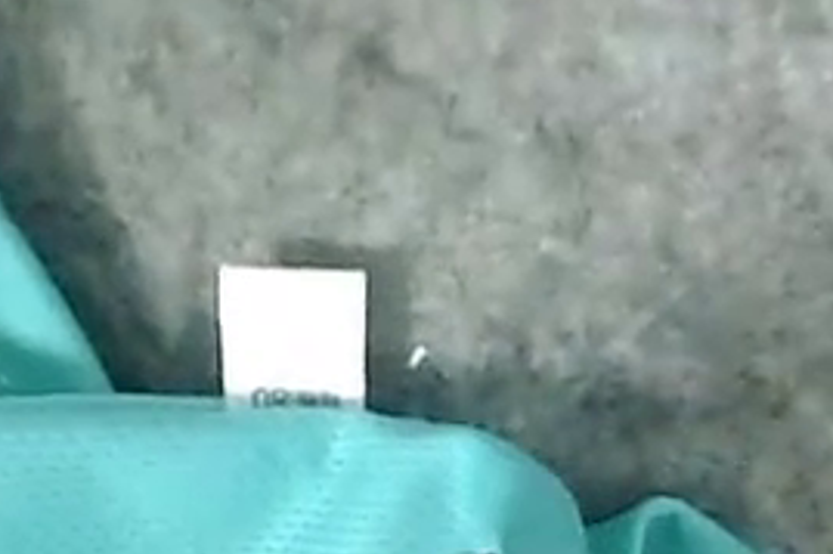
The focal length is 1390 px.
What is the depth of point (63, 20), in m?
0.125
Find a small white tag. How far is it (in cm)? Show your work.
Pixel: (292, 338)
Endpoints: (218, 337), (366, 337)
Size in the image = 366 − 218 = 148 px
Actual size ≈ 1.4 cm
Depth = focal length × actual size / size in the image = 1390 × 1.4 / 148 = 13.1 cm
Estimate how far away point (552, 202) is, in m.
0.132
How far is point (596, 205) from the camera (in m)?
0.131
